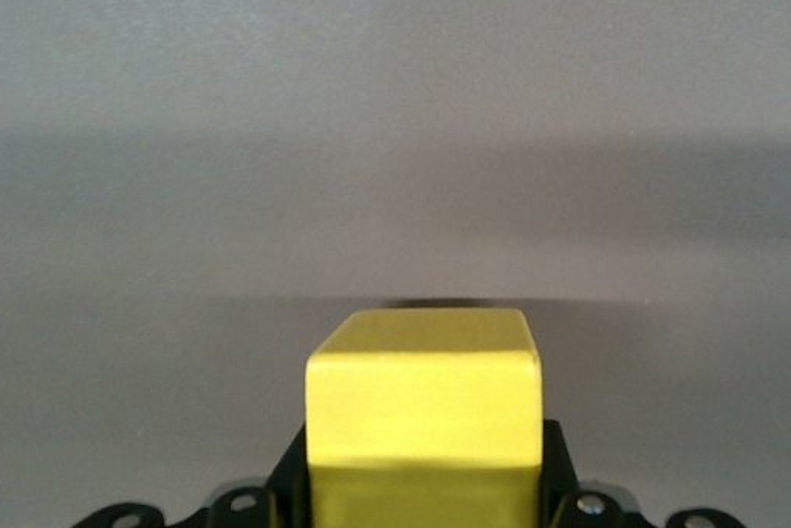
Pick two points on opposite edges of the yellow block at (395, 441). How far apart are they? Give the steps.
Real size ≈ 5.1 cm
Edges: (307, 441), (541, 441)
Apparent size = 541 - 307 = 234 px
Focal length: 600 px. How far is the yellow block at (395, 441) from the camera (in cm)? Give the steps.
Distance from the camera = focal length * real size / apparent size = 600 * 5.1 / 234 = 13.1 cm
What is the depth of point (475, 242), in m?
0.18
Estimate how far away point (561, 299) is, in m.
0.19
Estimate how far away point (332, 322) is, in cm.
19.3
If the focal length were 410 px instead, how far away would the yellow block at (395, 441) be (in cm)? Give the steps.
Distance from the camera = focal length * real size / apparent size = 410 * 5.1 / 234 = 8.9 cm
